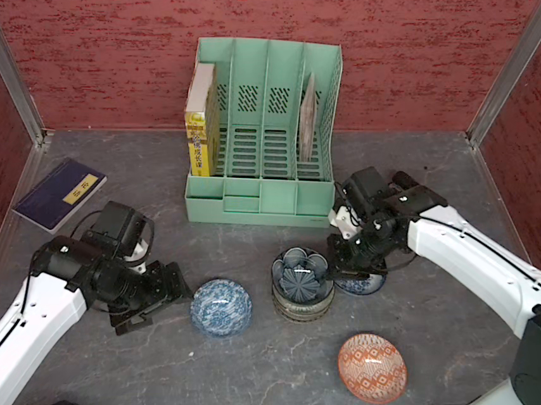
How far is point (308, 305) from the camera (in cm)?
81.6
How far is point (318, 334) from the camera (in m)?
0.893
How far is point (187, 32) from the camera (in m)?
1.042
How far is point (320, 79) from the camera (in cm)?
110.6
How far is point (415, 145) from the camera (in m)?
1.218
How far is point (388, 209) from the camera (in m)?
0.623
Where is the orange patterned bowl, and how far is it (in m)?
(370, 366), 0.842 m
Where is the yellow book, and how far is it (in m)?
(201, 107), 0.908 m
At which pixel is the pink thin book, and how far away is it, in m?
(308, 106), 1.027 m
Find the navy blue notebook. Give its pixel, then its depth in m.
(56, 195), 1.092 m
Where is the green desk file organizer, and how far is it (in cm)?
(277, 100), 118.2 cm
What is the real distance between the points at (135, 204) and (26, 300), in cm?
60.0
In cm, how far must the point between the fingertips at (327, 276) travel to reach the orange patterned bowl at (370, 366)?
18.2
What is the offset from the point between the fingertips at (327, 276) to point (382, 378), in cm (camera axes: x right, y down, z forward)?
9.6, 18.0, -1.7
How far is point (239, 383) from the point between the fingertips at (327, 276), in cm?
25.2
